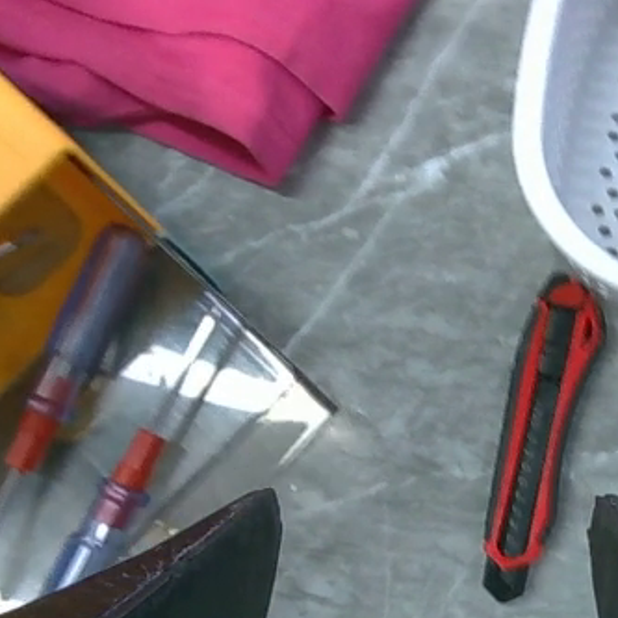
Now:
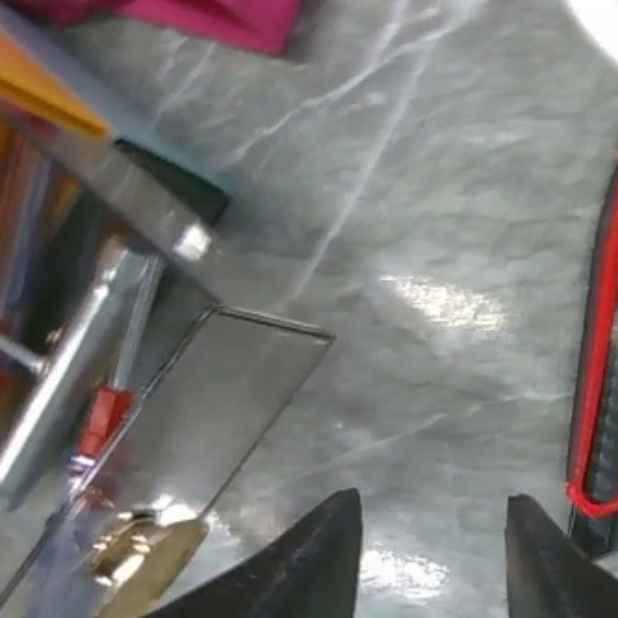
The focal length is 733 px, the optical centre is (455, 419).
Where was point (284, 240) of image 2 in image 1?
[260, 331]
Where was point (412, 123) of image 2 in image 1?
[377, 256]
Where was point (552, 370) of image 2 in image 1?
[475, 454]
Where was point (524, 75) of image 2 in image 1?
[466, 234]
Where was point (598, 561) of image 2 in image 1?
[502, 606]
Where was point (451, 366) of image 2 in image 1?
[394, 445]
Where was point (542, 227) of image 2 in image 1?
[473, 346]
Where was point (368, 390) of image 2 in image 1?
[322, 460]
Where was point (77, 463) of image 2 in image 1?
[105, 491]
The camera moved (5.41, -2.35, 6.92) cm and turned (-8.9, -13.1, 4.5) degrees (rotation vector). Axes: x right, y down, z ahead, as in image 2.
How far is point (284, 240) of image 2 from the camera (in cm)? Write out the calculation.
Match in image 1: (260, 331)
Lens distortion: small
With the camera's turn undone = (260, 331) rotated by (8.9, 13.1, -4.5) degrees = (418, 226)
Shift in x = 418 - 284 = 134 px
Pixels from centre = 418 - 455 = -37 px
Depth = (focal length · move right - pixels from centre · move ahead) / shift = (733 · 5.41 - (-37) · 6.92) / 134 = (3965.53 - (-256.04)) / 134 = 4221.57 / 134 = 31.5 cm
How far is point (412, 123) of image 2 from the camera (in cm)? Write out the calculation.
Match in image 1: (377, 256)
Lens distortion: small
With the camera's turn undone = (377, 256) rotated by (8.9, 13.1, -4.5) degrees = (528, 131)
Shift in x = 528 - 412 = 116 px
Pixels from centre = 528 - 455 = 73 px
Depth = (focal length · move right - pixels from centre · move ahead) / shift = (733 · 5.41 - 73 · 6.92) / 116 = (3965.53 - 505.16) / 116 = 3460.37 / 116 = 29.8 cm
